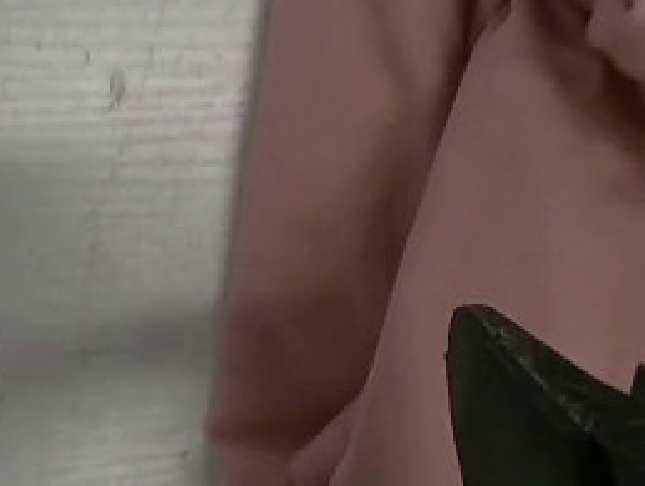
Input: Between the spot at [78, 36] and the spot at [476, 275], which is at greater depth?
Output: the spot at [78, 36]
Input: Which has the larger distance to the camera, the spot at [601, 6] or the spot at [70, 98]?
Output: the spot at [70, 98]
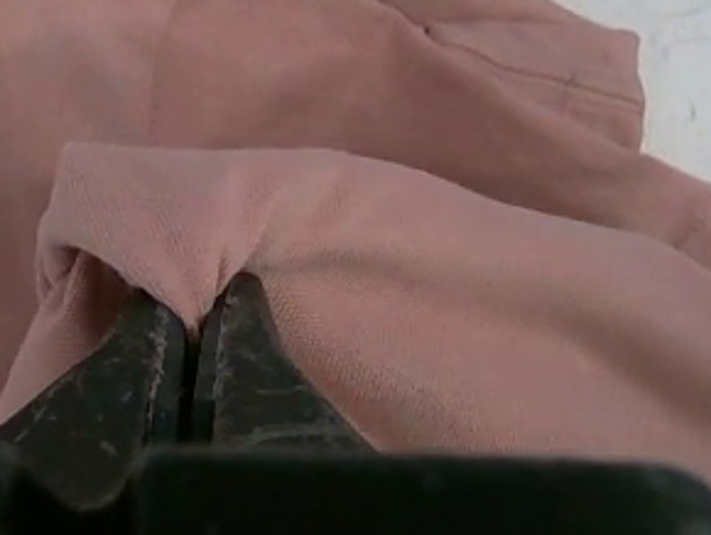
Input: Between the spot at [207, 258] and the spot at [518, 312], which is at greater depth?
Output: the spot at [518, 312]
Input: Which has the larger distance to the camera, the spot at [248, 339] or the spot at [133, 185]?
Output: the spot at [133, 185]
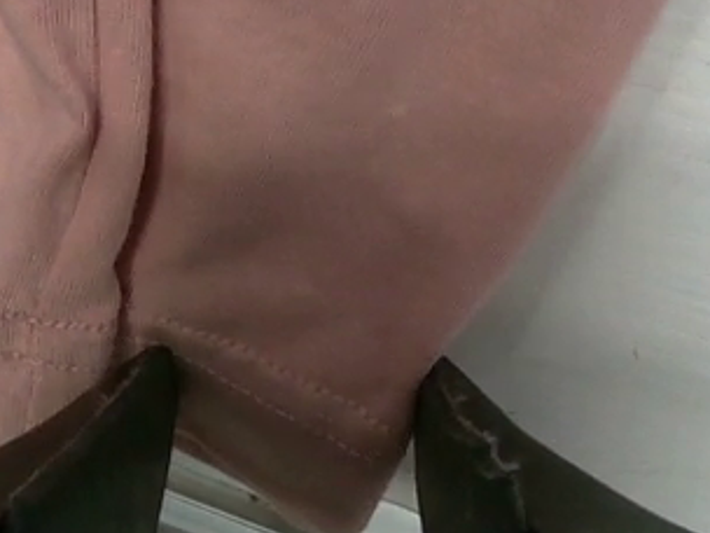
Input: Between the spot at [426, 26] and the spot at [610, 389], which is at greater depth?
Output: the spot at [610, 389]
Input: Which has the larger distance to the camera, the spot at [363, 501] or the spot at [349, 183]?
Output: the spot at [363, 501]
